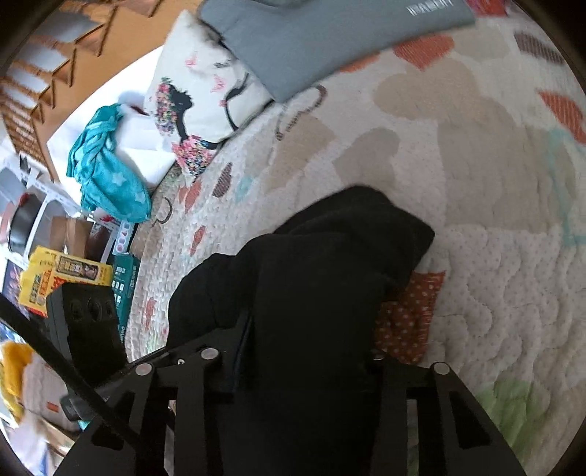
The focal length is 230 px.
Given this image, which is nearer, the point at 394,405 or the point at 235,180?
the point at 394,405

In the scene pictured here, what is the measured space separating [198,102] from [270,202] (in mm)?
329

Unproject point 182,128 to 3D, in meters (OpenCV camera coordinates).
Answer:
(-0.249, -0.287, 0.420)

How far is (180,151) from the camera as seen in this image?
0.47 meters

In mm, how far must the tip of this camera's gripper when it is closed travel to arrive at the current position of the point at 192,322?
74

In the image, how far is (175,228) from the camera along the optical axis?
530 millimetres

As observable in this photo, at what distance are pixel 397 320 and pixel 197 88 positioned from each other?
1.660ft

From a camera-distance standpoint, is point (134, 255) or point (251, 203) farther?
point (134, 255)

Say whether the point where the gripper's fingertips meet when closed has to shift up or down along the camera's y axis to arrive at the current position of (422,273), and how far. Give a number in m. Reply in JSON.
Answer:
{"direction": "up", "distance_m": 0.025}

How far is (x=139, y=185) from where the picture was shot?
629 mm

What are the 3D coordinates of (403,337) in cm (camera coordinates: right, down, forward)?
(6.2, 4.6, 10.6)

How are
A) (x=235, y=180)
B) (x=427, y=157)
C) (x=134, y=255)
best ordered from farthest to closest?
1. (x=134, y=255)
2. (x=235, y=180)
3. (x=427, y=157)

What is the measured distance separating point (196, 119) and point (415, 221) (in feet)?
1.56

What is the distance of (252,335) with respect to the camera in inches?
3.61

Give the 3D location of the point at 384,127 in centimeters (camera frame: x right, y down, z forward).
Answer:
(8.2, -10.8, 16.0)

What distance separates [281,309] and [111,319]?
0.631 feet

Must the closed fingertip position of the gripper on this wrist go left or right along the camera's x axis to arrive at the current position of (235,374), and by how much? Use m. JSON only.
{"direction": "left", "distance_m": 0.020}

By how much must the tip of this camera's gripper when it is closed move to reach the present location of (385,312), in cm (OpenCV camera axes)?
(5.4, -0.2, -1.1)

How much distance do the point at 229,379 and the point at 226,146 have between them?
0.50 meters

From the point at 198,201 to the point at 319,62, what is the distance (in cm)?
38.3

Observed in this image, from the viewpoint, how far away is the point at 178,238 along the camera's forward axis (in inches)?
19.28

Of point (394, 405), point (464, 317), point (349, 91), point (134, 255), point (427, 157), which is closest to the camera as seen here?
point (394, 405)

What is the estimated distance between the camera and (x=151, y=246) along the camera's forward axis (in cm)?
57.0

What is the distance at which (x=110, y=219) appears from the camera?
0.68 meters

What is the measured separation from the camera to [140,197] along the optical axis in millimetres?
651

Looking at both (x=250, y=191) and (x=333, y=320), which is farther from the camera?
(x=250, y=191)

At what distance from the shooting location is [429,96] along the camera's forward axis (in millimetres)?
134
